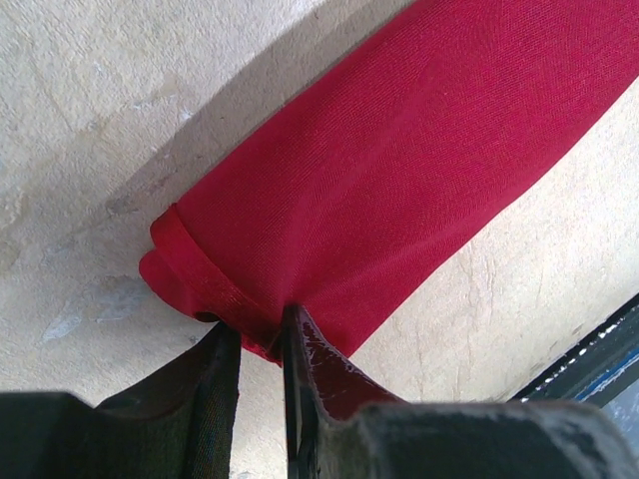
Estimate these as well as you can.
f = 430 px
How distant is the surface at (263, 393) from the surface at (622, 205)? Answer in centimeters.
roughly 20.2 cm

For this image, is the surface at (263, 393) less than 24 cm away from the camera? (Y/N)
Y

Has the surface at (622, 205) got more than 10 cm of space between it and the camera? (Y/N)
Y

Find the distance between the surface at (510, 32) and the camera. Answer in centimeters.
11.2 cm.

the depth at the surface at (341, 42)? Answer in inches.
It's 4.6 in away.

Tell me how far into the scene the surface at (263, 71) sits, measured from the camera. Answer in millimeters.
Looks like 110 mm.

